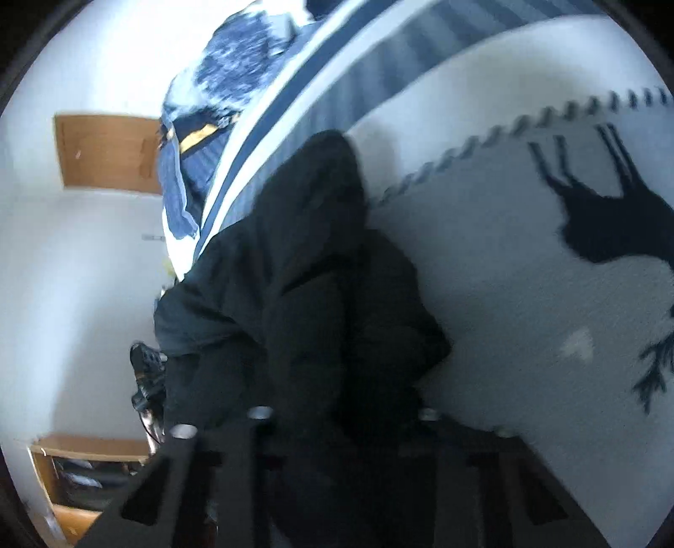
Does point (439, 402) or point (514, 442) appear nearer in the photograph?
point (514, 442)

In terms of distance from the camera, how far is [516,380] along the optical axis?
67 millimetres

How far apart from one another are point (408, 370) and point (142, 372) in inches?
18.71

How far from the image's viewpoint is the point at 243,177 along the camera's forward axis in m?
0.37

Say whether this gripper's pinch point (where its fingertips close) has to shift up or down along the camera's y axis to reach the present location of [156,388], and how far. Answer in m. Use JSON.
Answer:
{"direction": "down", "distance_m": 0.120}

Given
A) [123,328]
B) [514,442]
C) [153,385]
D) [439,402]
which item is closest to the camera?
[514,442]

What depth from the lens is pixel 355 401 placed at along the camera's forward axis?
84mm

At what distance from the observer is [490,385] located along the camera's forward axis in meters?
0.07

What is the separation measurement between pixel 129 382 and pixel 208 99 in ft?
6.97

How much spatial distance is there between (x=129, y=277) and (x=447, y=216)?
2520mm

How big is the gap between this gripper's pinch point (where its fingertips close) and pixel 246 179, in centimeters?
34.7

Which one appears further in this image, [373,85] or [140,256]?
[140,256]

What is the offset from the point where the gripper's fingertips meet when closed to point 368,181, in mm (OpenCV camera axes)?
(14, -102, 7)

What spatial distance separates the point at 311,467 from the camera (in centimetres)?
6.1

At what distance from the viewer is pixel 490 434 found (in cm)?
6.9

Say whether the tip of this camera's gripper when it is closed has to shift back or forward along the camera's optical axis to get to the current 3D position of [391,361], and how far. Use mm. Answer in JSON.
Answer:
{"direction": "back", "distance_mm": 44}

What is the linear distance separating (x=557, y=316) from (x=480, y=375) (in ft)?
0.11

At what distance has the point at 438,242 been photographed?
9.8 centimetres

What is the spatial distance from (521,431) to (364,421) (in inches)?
2.21

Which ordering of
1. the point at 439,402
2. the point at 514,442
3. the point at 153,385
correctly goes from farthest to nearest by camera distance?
the point at 153,385, the point at 439,402, the point at 514,442

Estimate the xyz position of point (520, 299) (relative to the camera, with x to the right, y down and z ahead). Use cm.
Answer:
(5.8, 0.1, 7.0)

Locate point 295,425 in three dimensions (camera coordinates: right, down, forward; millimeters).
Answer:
(-15, 41, 75)

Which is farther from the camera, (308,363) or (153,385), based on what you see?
(153,385)

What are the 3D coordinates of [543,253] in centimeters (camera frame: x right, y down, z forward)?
(6.5, -1.4, 6.4)

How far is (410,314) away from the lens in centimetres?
9.2

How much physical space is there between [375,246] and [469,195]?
0.04m

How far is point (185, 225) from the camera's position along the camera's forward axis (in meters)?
0.80
